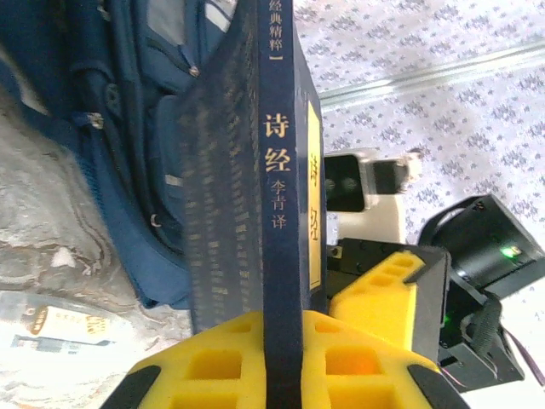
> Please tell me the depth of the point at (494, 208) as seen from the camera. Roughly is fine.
approximately 23 centimetres
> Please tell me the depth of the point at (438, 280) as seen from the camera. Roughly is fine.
approximately 16 centimetres
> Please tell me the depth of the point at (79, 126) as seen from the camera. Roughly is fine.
approximately 30 centimetres
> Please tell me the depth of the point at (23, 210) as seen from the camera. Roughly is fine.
approximately 26 centimetres
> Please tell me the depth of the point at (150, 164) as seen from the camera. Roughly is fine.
approximately 33 centimetres
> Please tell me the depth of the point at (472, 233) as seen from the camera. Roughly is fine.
approximately 24 centimetres
